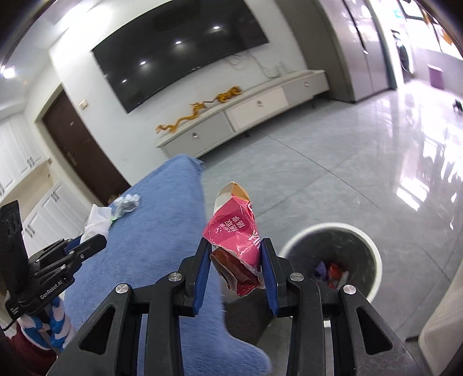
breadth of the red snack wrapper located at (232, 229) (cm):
2.9
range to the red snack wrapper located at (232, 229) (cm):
11.0
